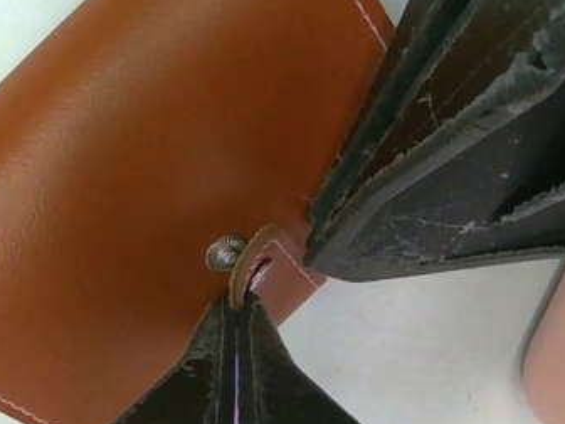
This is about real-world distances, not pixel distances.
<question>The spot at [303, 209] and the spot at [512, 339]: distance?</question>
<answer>5.0 inches.</answer>
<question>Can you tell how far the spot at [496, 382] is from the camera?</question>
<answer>10.0 inches.</answer>
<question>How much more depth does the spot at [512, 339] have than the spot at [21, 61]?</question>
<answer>4.4 inches.</answer>
